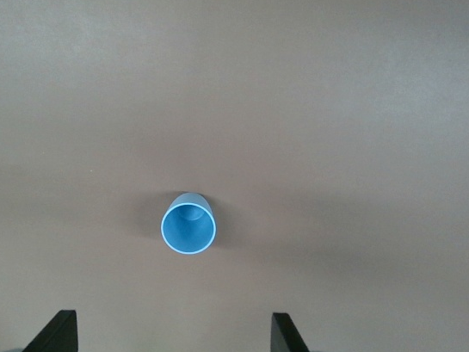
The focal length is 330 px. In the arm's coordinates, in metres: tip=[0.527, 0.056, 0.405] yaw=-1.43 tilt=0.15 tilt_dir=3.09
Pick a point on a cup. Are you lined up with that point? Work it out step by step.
Cup: at (188, 225)
Spot straight below the gripper: (196, 171)
Gap right in the image ≈ -0.016 m
Gap up in the image ≈ -0.089 m
Image right, in the arm's axes = (cos(yaw), sin(yaw)) = (cos(-1.43), sin(-1.43)) = (0.140, -0.990)
Image up, in the arm's axes = (-sin(yaw), cos(yaw)) = (0.990, 0.140)
Move = gap right × image right + gap up × image up = -0.016 × (0.140, -0.990) + (-0.089) × (0.990, 0.140) = (-0.090, 0.003) m
Target = tip + move = (0.527, 0.056) + (-0.090, 0.003) = (0.437, 0.059) m
Distance to move = √((-0.090)² + 0.003²) = 0.090 m
Lined up (within 0.02 m)? 0.090 ≥ 0.02, so no
